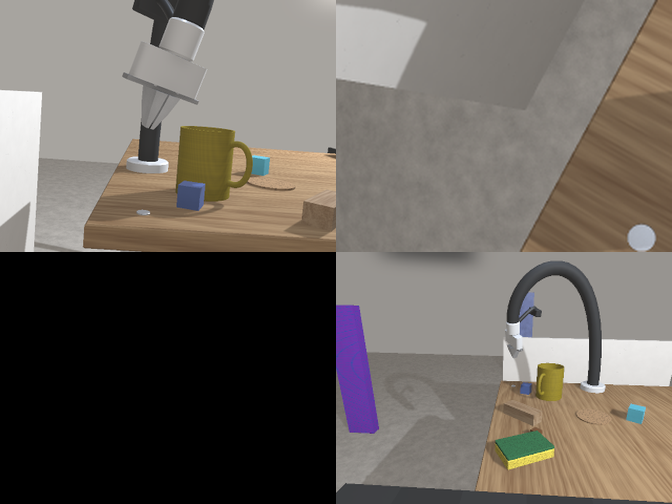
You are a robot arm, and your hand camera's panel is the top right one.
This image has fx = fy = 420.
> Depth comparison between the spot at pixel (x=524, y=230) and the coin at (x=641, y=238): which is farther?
The spot at pixel (x=524, y=230) is farther.
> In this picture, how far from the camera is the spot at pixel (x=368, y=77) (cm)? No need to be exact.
It's 56 cm away.
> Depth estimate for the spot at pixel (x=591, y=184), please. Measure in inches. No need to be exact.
I'd estimate 11 in.
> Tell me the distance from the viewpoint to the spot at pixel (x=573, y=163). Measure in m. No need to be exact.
Maybe 0.27 m.
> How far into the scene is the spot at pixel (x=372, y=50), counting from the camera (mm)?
Roughly 542 mm.
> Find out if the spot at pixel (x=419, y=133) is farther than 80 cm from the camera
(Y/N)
Y.
